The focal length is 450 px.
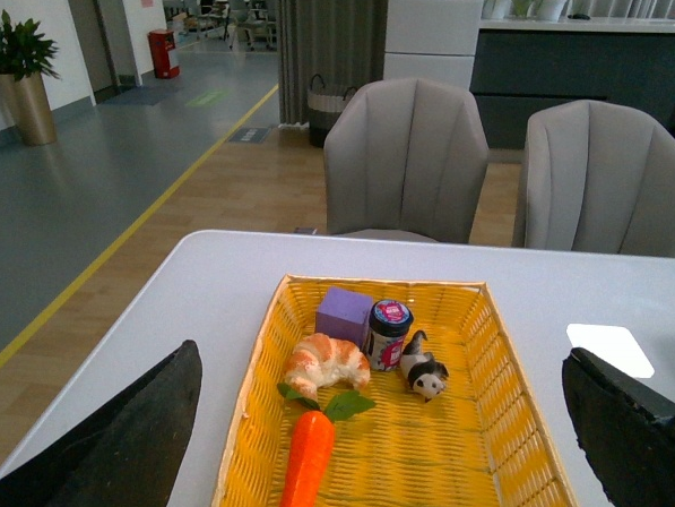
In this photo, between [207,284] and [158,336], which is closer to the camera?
[158,336]

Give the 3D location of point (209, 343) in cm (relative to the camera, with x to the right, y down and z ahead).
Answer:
(-17.4, 12.2, 60.9)

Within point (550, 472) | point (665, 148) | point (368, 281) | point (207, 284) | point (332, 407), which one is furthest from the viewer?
point (665, 148)

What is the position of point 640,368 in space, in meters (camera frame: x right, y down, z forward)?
(0.392, 0.149, 0.576)

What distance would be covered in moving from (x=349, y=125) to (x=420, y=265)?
1.755 feet

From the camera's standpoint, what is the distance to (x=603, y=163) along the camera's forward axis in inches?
42.22

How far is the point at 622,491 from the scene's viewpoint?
3.18 inches

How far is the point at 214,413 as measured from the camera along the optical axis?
0.51 metres

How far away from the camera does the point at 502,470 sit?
42.9cm

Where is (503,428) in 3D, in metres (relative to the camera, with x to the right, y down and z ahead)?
(0.169, 0.178, 0.452)

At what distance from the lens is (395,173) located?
125.6 cm

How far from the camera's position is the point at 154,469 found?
7.9cm

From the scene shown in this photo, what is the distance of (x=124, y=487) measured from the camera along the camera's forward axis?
7.0 cm

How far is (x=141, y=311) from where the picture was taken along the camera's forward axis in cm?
67.2

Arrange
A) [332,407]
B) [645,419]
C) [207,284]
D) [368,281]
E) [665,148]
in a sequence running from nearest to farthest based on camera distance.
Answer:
[645,419], [332,407], [368,281], [207,284], [665,148]

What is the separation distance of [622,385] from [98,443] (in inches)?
3.58

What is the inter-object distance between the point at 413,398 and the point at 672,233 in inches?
36.24

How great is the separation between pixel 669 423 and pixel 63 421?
581 mm

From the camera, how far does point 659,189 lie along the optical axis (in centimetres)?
105.9

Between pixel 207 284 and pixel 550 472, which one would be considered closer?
pixel 550 472

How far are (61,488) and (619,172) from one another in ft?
4.12

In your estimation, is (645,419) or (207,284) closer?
(645,419)

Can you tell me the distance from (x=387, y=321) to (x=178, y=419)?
0.42 metres
